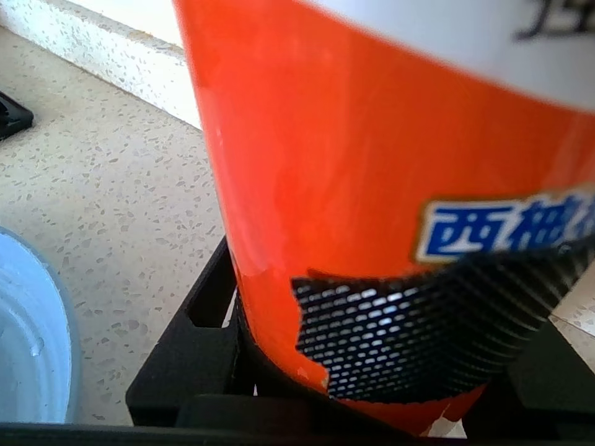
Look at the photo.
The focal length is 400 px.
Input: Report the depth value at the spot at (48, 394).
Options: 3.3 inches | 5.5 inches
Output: 5.5 inches
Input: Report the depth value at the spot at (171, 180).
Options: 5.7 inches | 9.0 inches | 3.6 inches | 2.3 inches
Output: 9.0 inches
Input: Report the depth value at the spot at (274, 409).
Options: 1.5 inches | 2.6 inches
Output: 2.6 inches
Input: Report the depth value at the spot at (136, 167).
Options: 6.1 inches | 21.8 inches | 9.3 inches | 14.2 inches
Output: 9.3 inches
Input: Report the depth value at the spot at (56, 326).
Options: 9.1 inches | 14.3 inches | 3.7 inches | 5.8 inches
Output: 5.8 inches
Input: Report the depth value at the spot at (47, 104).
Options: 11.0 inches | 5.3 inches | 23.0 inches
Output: 11.0 inches
